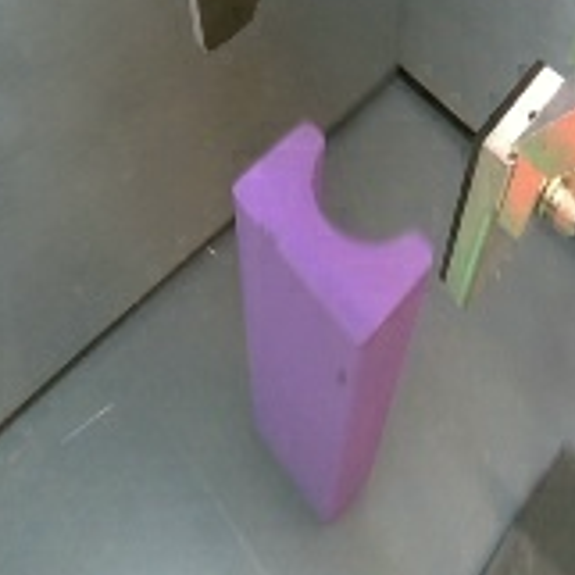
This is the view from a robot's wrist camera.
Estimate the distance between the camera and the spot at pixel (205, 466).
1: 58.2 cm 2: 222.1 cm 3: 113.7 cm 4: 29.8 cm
4
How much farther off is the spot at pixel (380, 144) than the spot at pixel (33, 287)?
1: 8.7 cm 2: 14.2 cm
1
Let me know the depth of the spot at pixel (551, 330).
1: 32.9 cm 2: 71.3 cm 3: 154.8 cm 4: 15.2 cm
1
